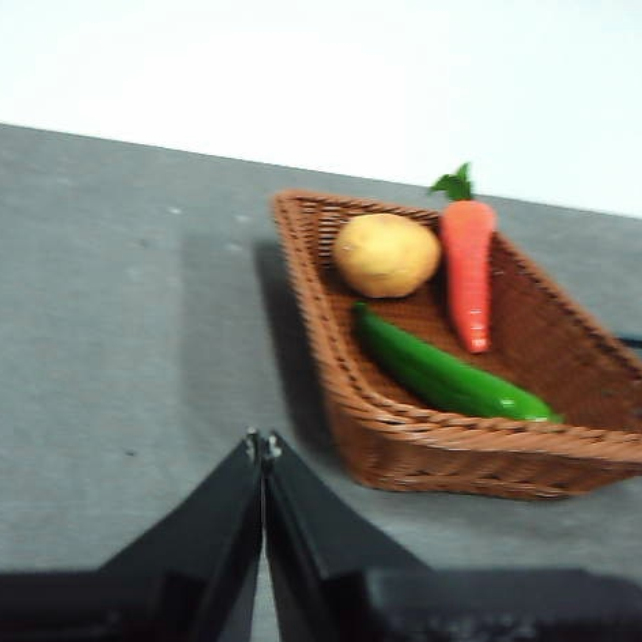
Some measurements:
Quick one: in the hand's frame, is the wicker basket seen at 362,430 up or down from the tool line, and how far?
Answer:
It's 6.6 cm down.
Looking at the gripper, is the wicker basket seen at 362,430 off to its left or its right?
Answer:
Should be right.
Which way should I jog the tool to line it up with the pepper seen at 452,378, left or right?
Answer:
Should be right.
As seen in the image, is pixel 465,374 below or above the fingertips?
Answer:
In the image, pixel 465,374 is above the fingertips.
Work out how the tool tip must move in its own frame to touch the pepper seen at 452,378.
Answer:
Go 10.3 cm right, 7.5 cm down and 20.5 cm forward.
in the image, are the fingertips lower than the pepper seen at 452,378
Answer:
Yes.
